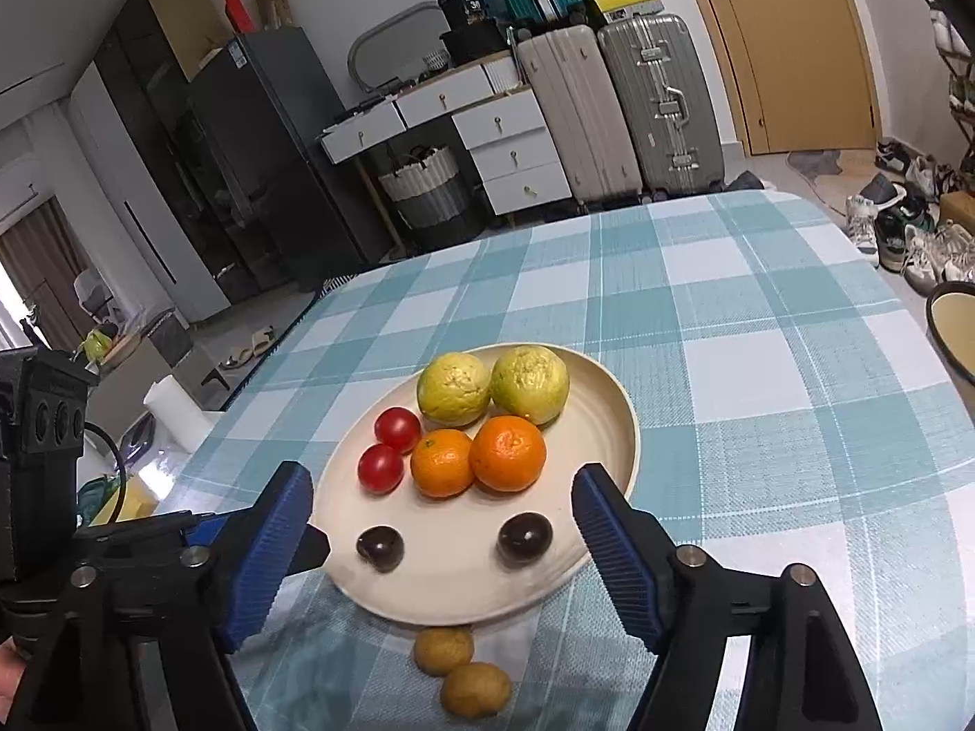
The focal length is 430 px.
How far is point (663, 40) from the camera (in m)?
0.97
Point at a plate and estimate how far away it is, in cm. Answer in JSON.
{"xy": [450, 575], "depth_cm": 20.0}
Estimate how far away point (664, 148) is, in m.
1.25
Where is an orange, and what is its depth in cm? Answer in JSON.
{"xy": [508, 448], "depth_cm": 21.0}
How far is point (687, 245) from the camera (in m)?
0.34
